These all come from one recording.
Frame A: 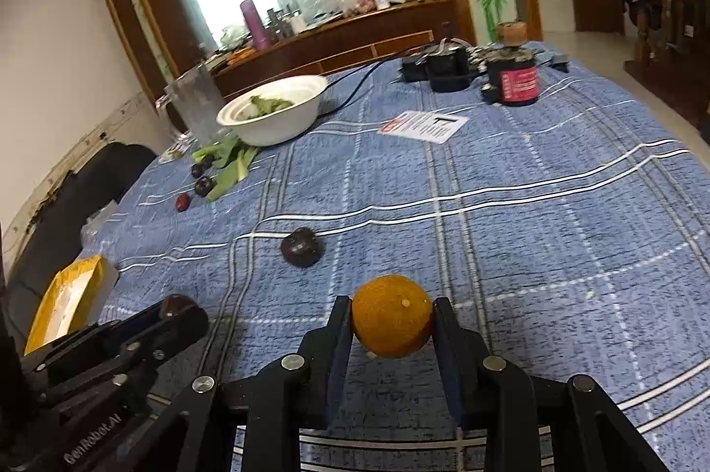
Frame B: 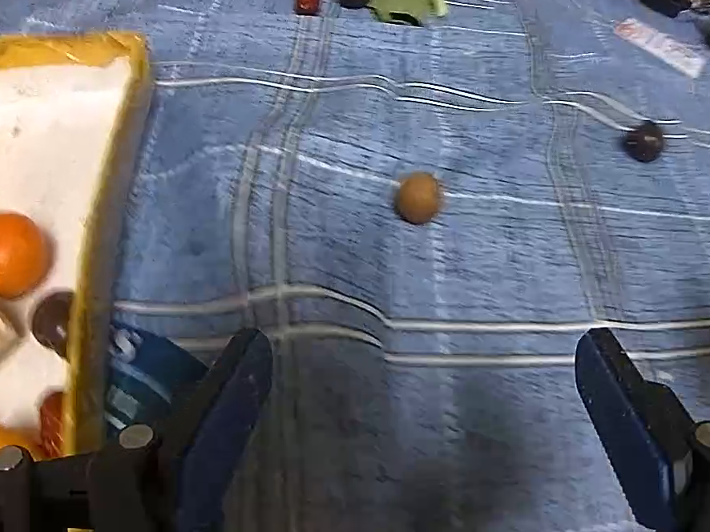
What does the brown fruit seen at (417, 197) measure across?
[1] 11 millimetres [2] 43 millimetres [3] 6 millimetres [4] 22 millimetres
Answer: 4
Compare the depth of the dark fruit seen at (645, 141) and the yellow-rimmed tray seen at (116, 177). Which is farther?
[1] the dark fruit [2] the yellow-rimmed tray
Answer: 1
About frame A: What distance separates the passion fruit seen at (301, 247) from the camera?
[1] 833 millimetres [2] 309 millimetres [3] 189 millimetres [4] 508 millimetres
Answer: 3
